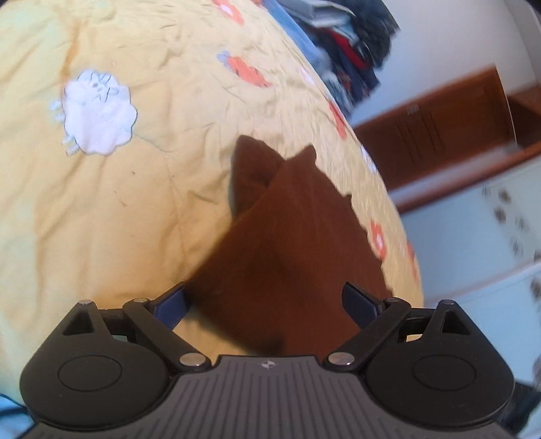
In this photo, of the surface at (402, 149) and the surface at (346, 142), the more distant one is the surface at (402, 149).
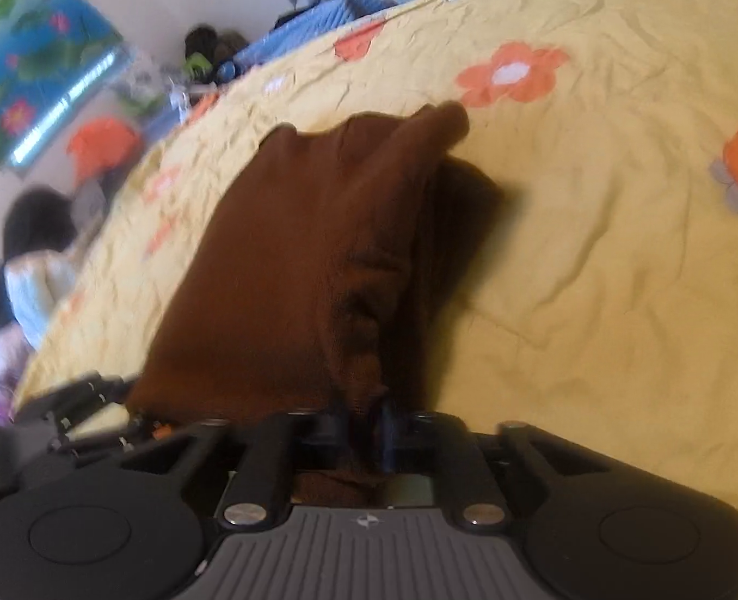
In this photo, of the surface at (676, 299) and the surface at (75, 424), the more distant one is the surface at (75, 424).
